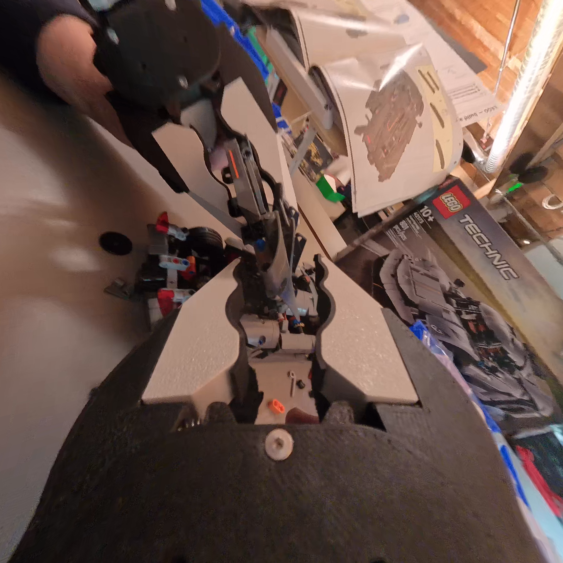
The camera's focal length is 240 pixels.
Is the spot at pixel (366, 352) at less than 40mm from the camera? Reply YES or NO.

NO

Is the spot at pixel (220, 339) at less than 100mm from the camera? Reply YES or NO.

YES

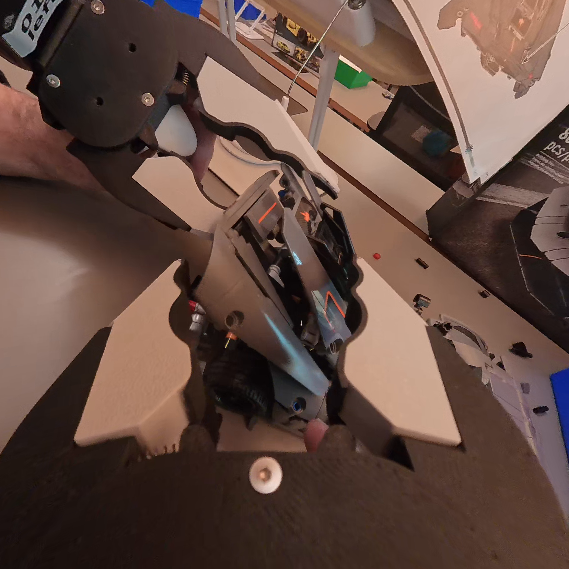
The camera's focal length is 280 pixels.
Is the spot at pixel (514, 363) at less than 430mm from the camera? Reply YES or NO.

YES

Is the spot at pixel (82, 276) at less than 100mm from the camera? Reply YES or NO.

NO

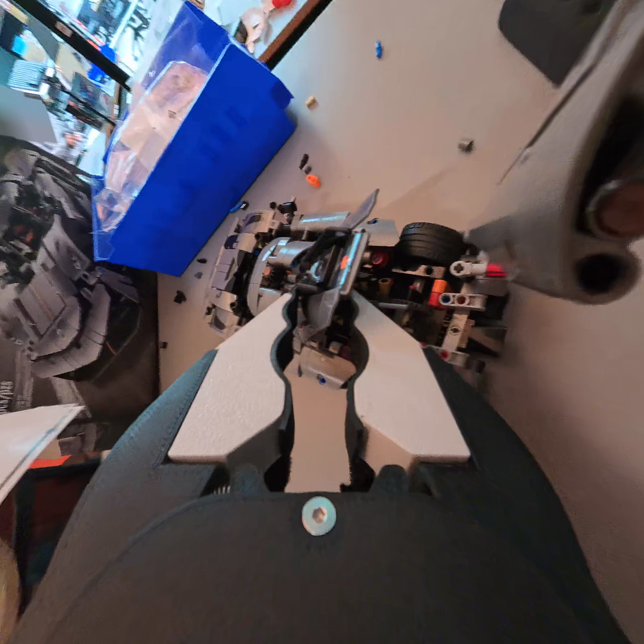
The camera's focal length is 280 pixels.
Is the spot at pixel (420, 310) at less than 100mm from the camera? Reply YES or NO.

NO

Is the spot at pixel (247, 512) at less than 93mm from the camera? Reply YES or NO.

YES

